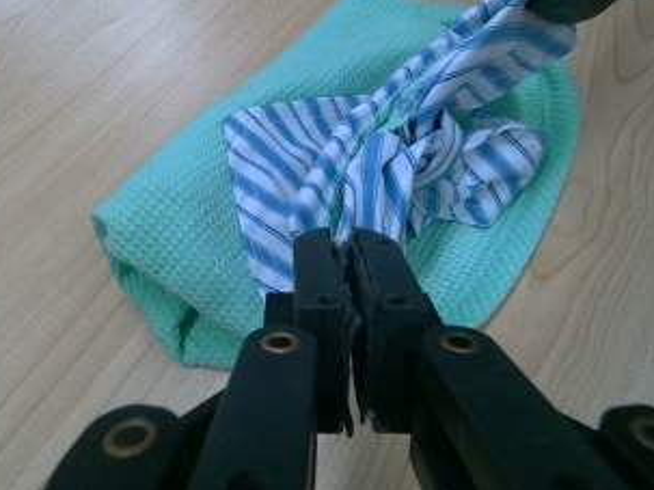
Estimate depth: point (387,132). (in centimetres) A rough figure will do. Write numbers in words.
fourteen centimetres
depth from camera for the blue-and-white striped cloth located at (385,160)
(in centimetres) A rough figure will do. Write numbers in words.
thirteen centimetres
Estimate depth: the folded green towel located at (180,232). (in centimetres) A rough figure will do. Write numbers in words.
fourteen centimetres
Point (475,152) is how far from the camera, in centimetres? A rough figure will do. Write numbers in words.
seventeen centimetres
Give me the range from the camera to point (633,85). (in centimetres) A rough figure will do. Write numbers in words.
twenty centimetres
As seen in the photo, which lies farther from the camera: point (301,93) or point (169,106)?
point (169,106)
